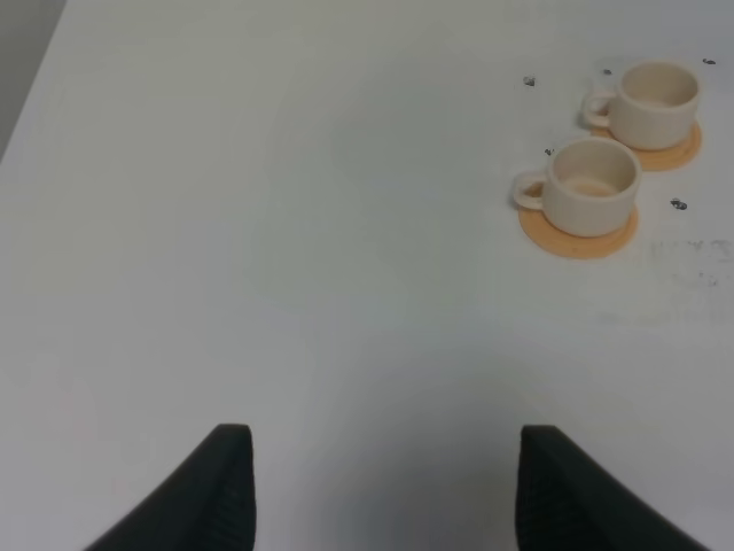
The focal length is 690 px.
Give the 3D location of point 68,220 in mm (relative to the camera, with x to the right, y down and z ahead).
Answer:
(-195, -37, 449)

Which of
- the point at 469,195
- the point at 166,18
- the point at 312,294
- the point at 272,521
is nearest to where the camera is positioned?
the point at 272,521

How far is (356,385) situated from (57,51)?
38.9 cm

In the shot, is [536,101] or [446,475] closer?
[446,475]

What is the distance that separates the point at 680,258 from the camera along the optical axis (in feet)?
1.31

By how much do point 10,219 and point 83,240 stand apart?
0.06 metres

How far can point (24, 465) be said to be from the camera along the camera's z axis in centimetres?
35.3

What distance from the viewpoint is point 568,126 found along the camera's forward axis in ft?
1.53

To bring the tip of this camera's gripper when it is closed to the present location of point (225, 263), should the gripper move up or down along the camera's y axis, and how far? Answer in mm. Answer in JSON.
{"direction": "up", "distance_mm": 39}

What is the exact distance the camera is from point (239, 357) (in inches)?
14.99

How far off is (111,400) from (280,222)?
0.470ft

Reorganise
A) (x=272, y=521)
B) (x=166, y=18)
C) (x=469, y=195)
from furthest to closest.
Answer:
(x=166, y=18)
(x=469, y=195)
(x=272, y=521)

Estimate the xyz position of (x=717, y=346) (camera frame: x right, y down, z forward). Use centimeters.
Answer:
(17.8, 3.5, 36.5)

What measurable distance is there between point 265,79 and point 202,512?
466mm

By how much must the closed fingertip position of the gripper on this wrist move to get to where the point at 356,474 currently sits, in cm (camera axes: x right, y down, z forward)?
(-1.2, 6.5, 21.4)

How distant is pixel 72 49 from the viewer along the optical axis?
0.56m

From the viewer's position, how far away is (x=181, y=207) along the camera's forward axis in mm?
448

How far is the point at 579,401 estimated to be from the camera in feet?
1.16

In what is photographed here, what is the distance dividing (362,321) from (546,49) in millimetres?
266

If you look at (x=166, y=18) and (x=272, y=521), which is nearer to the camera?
(x=272, y=521)

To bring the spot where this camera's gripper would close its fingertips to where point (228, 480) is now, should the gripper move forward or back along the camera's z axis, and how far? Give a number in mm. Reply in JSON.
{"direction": "back", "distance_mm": 23}

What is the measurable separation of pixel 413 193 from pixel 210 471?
355 millimetres

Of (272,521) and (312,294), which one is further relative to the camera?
(312,294)

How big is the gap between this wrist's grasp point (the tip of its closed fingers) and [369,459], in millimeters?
226

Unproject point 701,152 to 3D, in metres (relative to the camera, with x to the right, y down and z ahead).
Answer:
(0.208, -0.080, 0.446)

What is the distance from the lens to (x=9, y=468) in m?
0.35

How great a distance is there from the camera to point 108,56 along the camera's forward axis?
54.8 centimetres
